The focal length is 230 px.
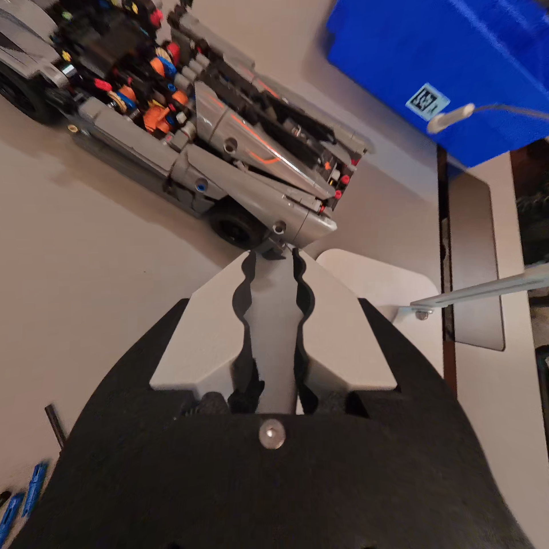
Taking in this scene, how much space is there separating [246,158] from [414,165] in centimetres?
26.8

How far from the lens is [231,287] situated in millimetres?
99

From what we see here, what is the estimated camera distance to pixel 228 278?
0.345 feet

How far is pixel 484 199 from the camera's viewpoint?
34.8 centimetres

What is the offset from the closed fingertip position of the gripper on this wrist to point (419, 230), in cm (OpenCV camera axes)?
(17.8, -4.0, 13.2)

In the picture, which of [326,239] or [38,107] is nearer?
[38,107]

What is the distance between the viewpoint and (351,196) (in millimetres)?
257

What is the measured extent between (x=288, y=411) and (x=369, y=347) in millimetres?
145

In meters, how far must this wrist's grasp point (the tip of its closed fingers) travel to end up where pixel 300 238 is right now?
0.021

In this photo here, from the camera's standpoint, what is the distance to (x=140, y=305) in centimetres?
16.6

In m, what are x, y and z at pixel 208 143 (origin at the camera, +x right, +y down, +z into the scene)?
(-0.042, -0.084, 0.147)

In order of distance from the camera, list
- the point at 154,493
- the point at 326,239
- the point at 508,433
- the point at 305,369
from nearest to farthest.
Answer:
1. the point at 154,493
2. the point at 305,369
3. the point at 326,239
4. the point at 508,433

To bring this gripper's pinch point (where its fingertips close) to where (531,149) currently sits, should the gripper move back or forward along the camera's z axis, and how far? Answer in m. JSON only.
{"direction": "forward", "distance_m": 1.434}

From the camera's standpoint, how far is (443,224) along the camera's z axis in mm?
311

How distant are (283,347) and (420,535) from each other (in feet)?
0.529

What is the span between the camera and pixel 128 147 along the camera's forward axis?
0.142 metres

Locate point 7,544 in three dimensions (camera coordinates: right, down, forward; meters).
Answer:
(-0.142, 0.144, 0.123)

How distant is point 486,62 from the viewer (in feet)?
0.770

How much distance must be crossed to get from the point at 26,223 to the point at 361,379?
21.7cm

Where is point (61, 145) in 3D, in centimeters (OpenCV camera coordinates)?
(-15.6, -9.4, 16.8)

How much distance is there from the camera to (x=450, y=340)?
26.8 centimetres

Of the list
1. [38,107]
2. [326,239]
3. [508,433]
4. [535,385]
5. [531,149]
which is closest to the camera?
[38,107]

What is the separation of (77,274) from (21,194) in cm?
6.5

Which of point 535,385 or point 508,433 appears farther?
point 535,385

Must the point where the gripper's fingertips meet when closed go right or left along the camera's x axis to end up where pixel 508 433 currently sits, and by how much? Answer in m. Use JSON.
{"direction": "right", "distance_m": 0.272}

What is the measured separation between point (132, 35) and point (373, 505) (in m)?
0.250

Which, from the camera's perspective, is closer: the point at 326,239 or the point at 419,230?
the point at 326,239
